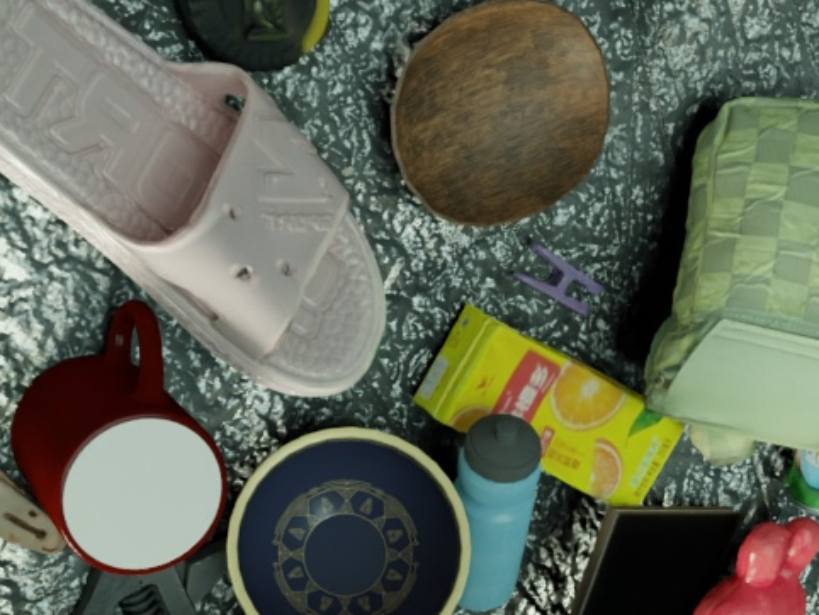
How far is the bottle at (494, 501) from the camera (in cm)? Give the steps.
Endpoints: (502, 413), (484, 612)
Actual size ≈ 9.8 cm
Apparent size = √((502 − 484)² + (612 − 413)²) = 200 px
Focal length ≈ 1560 px
Depth = focal length × actual size / apparent size = 1560 × 9.8 / 200 = 76.4 cm
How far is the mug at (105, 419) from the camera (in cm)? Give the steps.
Endpoints: (70, 358), (171, 566)
Actual size ≈ 9.9 cm
Apparent size = √((171 − 70)² + (566 − 358)²) = 231 px
Depth = focal length × actual size / apparent size = 1560 × 9.9 / 231 = 66.9 cm
